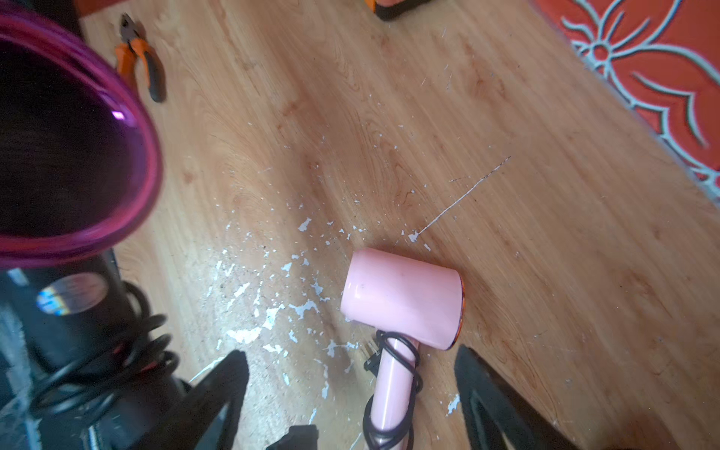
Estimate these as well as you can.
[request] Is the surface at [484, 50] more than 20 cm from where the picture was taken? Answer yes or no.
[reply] yes
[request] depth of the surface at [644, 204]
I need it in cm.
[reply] 32.7
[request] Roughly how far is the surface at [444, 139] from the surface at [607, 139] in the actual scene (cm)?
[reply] 22.7
